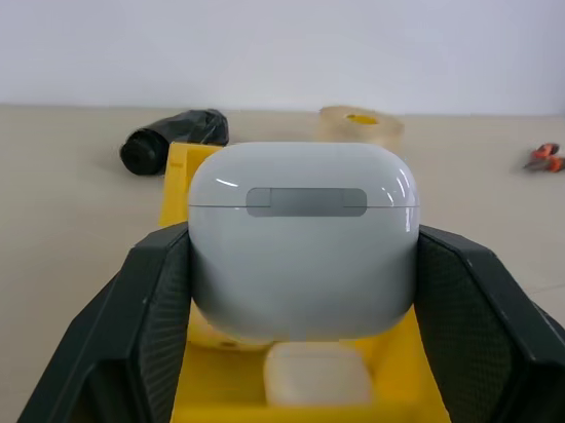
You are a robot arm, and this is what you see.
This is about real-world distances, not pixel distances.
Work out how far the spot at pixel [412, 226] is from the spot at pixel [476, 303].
2.6 cm
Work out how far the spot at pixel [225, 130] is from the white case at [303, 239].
41.9 cm
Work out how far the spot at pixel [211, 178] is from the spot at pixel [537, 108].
95.7 cm
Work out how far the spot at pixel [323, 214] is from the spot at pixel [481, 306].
3.4 cm
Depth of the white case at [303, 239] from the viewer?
8.5 cm
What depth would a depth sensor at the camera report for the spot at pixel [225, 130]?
48.4 cm
